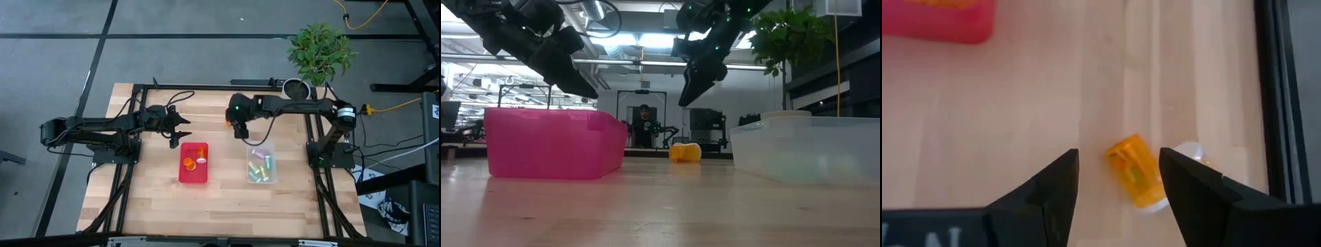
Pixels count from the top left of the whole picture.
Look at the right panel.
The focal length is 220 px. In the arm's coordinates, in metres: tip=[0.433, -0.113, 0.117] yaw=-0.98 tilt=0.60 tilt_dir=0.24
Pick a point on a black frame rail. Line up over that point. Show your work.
Black frame rail: pixel (1273, 103)
Going straight down, the gripper lands at: (1085, 164)
Offset right in the image ≈ 0.243 m
Offset up in the image ≈ 0.080 m
Image right, in the arm's axes = (cos(yaw), sin(yaw)) = (cos(-0.98), sin(-0.98)) = (0.557, -0.830)
Image up, in the arm's axes = (-sin(yaw), cos(yaw)) = (0.830, 0.557)
Move = offset right × image right + offset up × image up = 0.243 × (0.557, -0.830) + 0.080 × (0.830, 0.557) = (0.202, -0.157) m
New position = tip + move = (0.433, -0.113) + (0.202, -0.157) = (0.635, -0.270) m
Distance to move = √(0.202² + (-0.157)²) = 0.256 m
Already lined up (within 0.02 m)? 0.256 ≥ 0.02, so no
